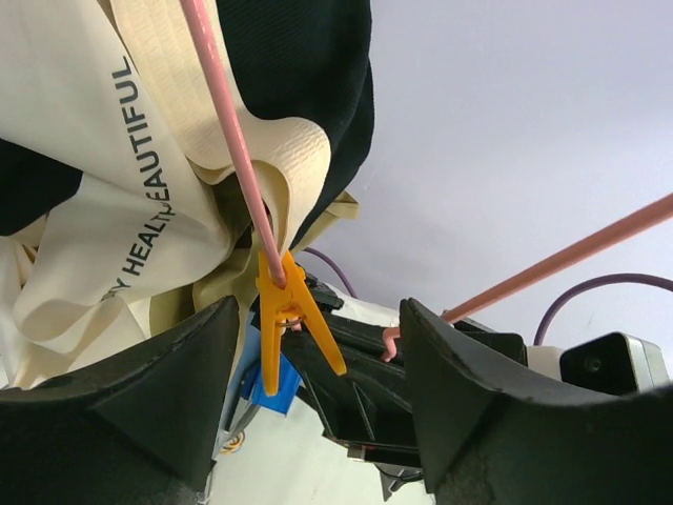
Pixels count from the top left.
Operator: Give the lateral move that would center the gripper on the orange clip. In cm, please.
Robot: left by 1.1
